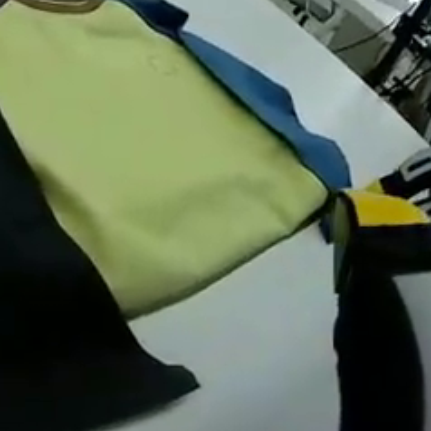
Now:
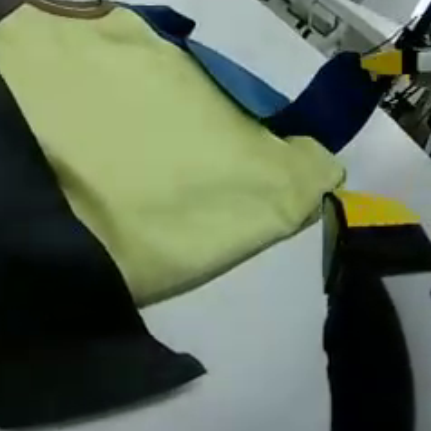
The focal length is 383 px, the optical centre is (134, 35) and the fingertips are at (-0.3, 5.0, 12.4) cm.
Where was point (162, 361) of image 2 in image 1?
[154, 374]
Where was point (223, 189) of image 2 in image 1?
[217, 190]
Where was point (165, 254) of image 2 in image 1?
[155, 262]
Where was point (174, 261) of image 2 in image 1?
[165, 269]
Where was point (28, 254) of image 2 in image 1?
[9, 266]
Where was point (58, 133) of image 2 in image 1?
[41, 137]
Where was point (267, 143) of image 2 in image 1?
[264, 140]
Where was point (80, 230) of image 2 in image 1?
[64, 239]
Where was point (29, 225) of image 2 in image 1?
[11, 235]
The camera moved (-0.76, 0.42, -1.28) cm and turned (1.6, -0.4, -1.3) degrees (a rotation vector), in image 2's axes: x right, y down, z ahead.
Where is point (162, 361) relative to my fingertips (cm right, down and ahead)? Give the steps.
Match in image 1: (154, 374)
Lens distortion: too large to triangulate
Estimated depth: about 13.2 cm
Right of the camera: about 1.3 cm
Down from the camera: about 15.5 cm
From the fingertips = (right, down, depth) - fingertips = (1.3, 15.5, 13.2) - (-0.3, 5.0, 12.4) = (1.6, 10.5, 0.8) cm
Between the fingers? no
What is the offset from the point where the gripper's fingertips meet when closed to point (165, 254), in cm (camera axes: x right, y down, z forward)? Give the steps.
Match in image 1: (155, 262)
Lens distortion: too large to triangulate
Estimated depth: about 18.0 cm
Right of the camera: about 1.7 cm
Down from the camera: about 11.7 cm
From the fingertips = (right, down, depth) - fingertips = (1.7, 11.7, 18.0) - (-0.3, 5.0, 12.4) = (2.0, 6.7, 5.6) cm
Between the fingers? no
